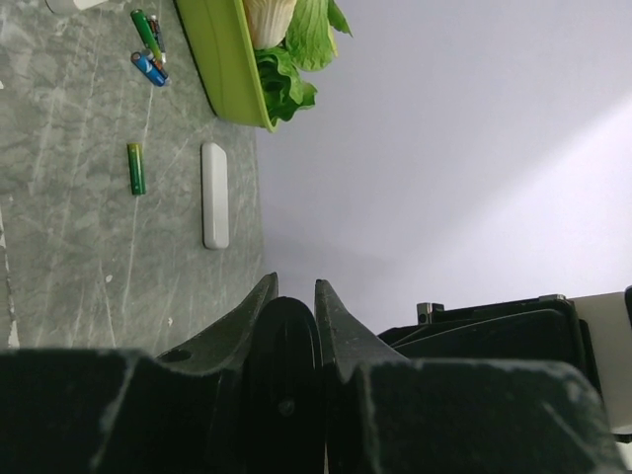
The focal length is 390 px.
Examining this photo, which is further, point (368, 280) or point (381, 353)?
point (368, 280)

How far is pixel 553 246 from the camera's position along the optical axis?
2.582 feet

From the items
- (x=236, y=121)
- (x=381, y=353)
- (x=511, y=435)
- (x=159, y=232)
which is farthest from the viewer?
(x=236, y=121)

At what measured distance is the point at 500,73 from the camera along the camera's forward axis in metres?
0.752

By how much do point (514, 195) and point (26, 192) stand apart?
0.803m

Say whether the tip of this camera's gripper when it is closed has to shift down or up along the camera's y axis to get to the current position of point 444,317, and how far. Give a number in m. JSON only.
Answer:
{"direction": "down", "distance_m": 0.030}

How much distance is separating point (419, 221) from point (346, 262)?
0.175 m

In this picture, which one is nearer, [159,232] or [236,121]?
[159,232]

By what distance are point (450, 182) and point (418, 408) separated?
81.3cm

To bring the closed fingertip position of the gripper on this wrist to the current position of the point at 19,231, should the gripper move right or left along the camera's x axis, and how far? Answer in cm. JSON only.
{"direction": "left", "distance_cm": 16.0}

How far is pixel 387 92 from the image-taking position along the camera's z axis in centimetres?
77.6

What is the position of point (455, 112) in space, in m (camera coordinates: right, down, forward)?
(0.282, -0.255, 0.769)

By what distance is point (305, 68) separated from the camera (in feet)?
1.848

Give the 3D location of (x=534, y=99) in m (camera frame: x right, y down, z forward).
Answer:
(0.432, -0.276, 0.752)

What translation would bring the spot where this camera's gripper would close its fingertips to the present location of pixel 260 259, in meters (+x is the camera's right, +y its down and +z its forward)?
(-0.102, 0.021, 0.619)

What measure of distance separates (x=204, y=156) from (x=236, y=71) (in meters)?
0.109

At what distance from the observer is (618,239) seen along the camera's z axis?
0.774m

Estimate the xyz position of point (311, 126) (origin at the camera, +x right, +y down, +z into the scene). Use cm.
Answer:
(-0.7, -23.3, 79.8)

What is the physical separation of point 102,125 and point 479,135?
0.697m

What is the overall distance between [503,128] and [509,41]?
0.165 meters

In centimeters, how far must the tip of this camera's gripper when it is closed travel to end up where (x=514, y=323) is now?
10.4

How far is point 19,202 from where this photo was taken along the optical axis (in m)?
0.215

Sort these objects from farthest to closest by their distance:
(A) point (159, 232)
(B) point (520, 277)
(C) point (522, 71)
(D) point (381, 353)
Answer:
(B) point (520, 277)
(C) point (522, 71)
(A) point (159, 232)
(D) point (381, 353)

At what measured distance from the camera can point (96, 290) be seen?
275mm

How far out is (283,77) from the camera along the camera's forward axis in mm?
507

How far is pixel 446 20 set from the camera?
2.456 ft

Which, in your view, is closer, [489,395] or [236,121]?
[489,395]
